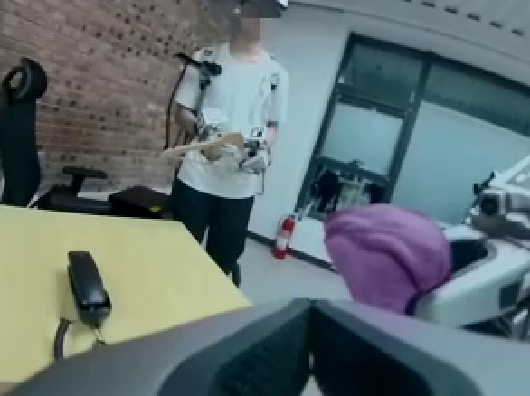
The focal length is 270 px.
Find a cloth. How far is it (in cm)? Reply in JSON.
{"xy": [393, 254], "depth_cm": 15.8}
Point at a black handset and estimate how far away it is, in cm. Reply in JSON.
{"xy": [91, 295], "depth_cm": 33.4}
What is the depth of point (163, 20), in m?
1.783
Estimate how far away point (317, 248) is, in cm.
277.7
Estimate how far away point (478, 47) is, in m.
2.244
